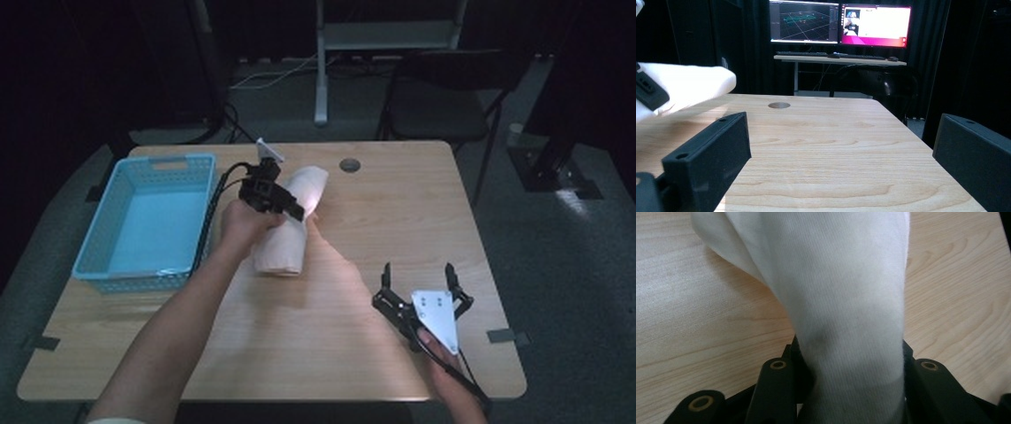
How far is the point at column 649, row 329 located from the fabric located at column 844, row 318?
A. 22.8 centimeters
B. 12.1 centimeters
B. 12.1 centimeters
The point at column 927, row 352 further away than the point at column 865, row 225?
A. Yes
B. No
A. Yes
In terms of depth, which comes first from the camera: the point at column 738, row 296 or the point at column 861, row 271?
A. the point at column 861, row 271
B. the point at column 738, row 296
A. the point at column 861, row 271
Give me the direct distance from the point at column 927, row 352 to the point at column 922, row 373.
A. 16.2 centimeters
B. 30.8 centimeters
A. 16.2 centimeters
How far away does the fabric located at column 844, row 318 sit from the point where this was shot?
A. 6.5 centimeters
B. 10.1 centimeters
A. 6.5 centimeters
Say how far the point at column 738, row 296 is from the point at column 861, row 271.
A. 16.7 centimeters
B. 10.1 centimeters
B. 10.1 centimeters
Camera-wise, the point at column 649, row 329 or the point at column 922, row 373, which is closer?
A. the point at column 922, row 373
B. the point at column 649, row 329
A. the point at column 922, row 373
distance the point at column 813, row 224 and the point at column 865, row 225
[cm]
1.8 centimeters.
